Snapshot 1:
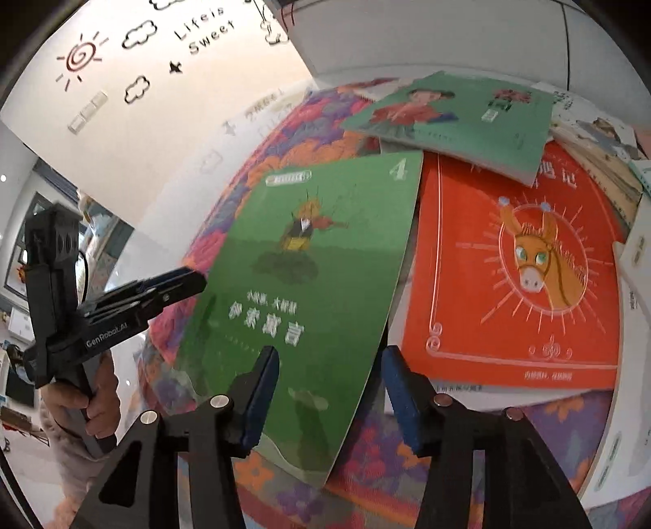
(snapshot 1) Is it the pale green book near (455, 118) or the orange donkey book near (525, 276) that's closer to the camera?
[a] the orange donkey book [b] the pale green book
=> [a]
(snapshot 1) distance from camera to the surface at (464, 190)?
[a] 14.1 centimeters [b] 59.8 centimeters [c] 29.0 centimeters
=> [a]
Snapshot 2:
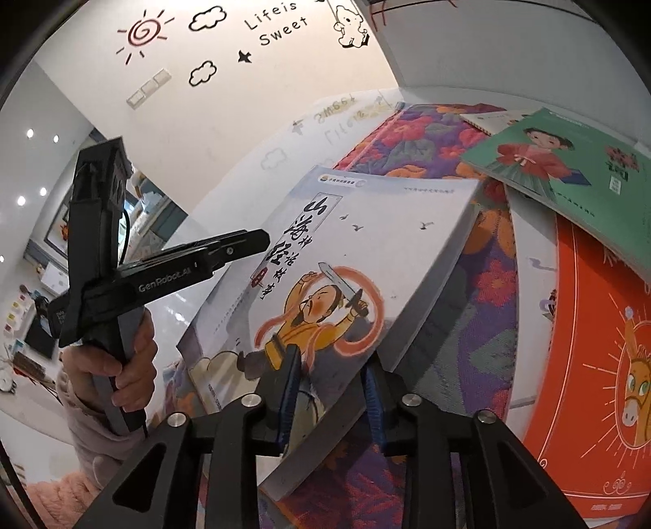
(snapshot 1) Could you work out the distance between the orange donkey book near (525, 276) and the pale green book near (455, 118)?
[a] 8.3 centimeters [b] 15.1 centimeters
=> [b]
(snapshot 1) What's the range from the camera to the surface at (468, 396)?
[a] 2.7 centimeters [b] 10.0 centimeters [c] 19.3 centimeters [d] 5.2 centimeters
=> [b]
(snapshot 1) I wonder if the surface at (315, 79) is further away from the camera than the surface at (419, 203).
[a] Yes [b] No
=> [a]
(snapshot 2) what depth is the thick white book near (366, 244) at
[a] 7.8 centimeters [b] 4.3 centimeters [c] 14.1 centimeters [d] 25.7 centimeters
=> [c]
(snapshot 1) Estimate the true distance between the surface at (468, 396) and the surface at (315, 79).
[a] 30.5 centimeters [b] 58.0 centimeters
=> [b]
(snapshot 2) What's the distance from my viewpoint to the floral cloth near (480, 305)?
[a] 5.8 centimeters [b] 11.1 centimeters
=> [b]
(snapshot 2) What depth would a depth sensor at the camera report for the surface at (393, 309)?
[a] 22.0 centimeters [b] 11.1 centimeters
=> [b]
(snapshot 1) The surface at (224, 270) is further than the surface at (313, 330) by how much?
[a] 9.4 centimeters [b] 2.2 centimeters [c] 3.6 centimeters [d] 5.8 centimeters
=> [d]
